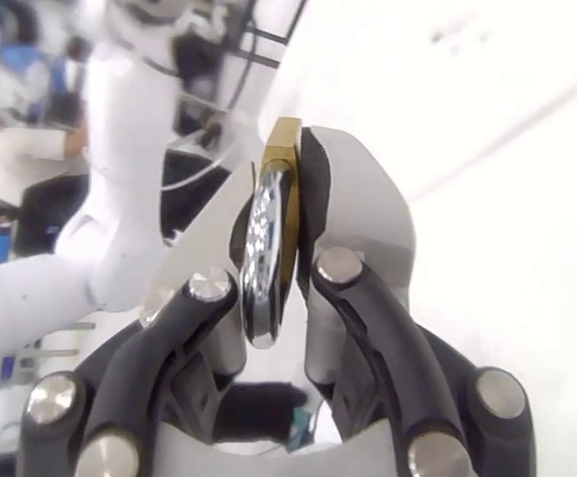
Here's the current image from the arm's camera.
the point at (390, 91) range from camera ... 38.1cm.
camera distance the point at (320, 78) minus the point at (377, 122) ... 8.1cm.
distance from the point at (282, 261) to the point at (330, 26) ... 44.0cm.
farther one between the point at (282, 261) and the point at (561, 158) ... The point at (561, 158).
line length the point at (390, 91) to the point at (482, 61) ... 9.3cm.
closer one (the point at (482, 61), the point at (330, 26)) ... The point at (482, 61).
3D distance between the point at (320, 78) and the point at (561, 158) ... 28.5cm.
